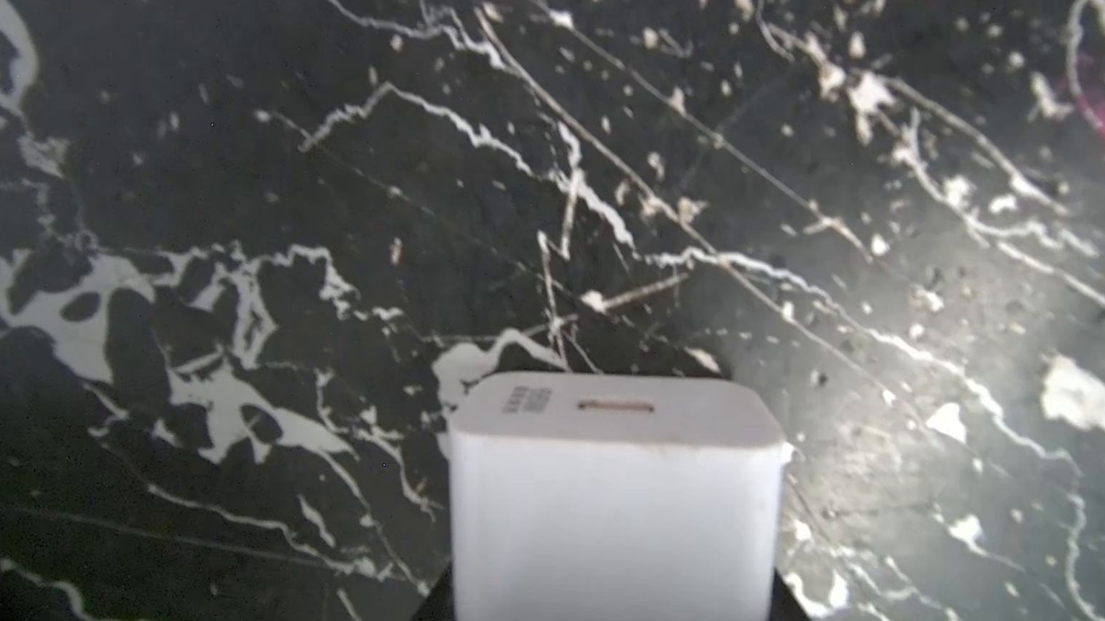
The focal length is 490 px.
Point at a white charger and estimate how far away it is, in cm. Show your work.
Location: (614, 521)
Edge pixels: (452, 561), (774, 561)
Span in pixels = 774 - 452 = 322 px
Real span ≈ 4.7 cm
Distance from the camera = focal length × real span / span in pixels = 490 × 4.7 / 322 = 7.2 cm
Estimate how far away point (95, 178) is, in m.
0.094
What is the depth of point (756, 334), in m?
0.092
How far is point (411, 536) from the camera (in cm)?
10.3
